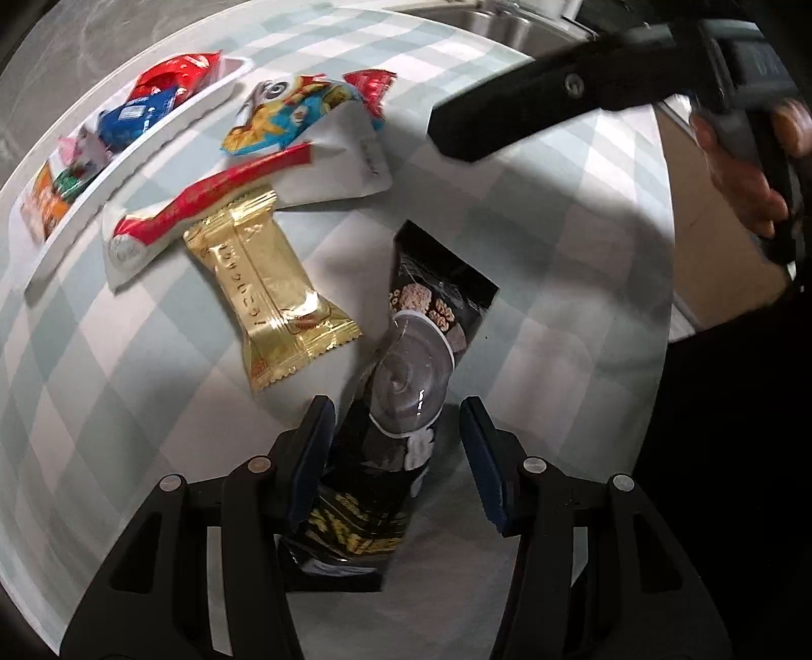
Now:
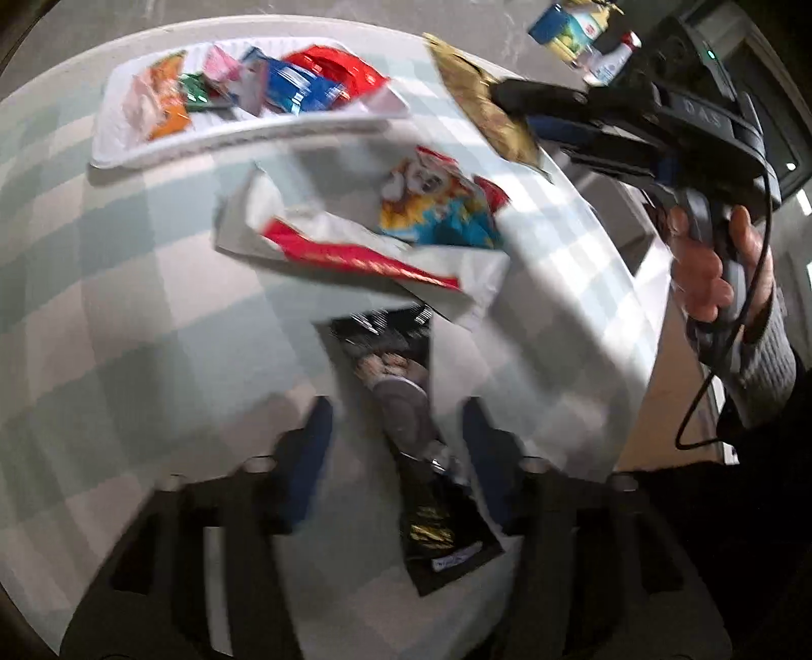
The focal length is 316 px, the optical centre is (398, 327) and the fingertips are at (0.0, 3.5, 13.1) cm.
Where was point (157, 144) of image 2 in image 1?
[48, 241]
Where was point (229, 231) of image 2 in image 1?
[109, 266]
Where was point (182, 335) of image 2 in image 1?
[113, 383]
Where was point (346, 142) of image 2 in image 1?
[206, 126]
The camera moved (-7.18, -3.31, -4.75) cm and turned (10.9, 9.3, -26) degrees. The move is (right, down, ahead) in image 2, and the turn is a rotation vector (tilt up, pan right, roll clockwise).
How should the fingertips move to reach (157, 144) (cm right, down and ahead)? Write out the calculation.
Match in image 1: (48, 241)
Lens distortion: too large to triangulate
Estimated depth ~ 15.2 cm
Right of the camera ~ -17.9 cm
Down from the camera ~ -13.6 cm
Offset = (right, down, depth) - fingertips = (-17.9, -13.6, 15.2) - (0.0, 3.5, 13.1) = (-17.9, -17.1, 2.1) cm
Between the fingers? no
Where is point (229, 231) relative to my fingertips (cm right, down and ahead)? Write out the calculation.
Match in image 1: (109, 266)
Lens distortion: too large to triangulate
Estimated depth ~ 16.7 cm
Right of the camera ~ -10.3 cm
Down from the camera ~ -5.8 cm
Offset = (right, down, depth) - fingertips = (-10.3, -5.8, 16.7) - (0.0, 3.5, 13.1) = (-10.3, -9.3, 3.6) cm
Between the fingers? no
